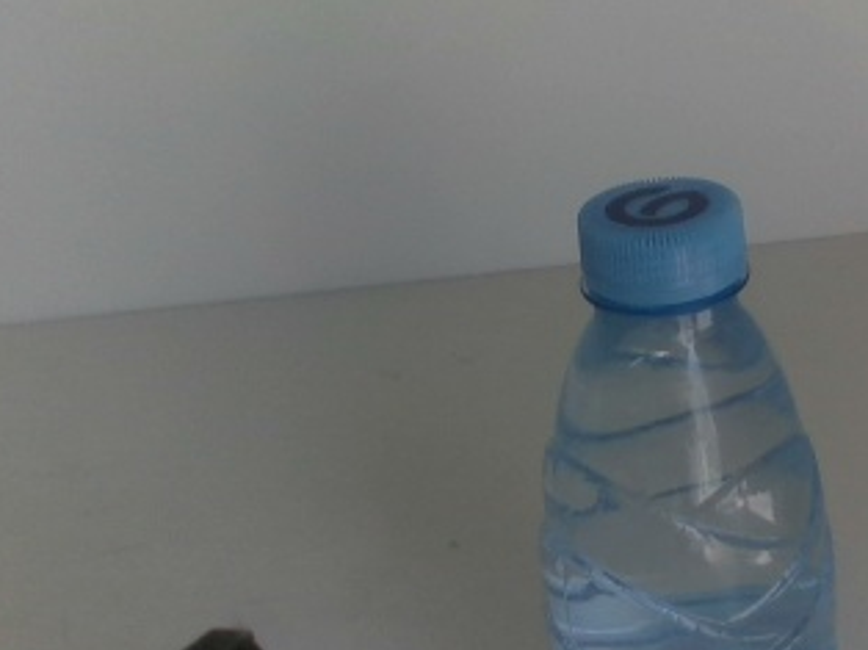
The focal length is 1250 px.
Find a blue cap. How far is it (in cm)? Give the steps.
Pixel: (659, 228)
Edges: (583, 254), (745, 237)
Apparent span = √((745 − 583)² + (254 − 237)²) = 163 px
Real span ≈ 3.0 cm
Distance = focal length × real span ÷ apparent span = 1250 × 3.0 ÷ 163 = 23.0 cm
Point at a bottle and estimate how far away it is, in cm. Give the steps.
Pixel: (684, 535)
Edges: (543, 529), (827, 529)
Apparent span = 827 − 543 = 284 px
Real span ≈ 6.1 cm
Distance = focal length × real span ÷ apparent span = 1250 × 6.1 ÷ 284 = 26.8 cm
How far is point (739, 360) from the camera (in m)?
0.24
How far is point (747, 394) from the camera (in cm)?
24.2
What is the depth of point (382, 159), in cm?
59.1
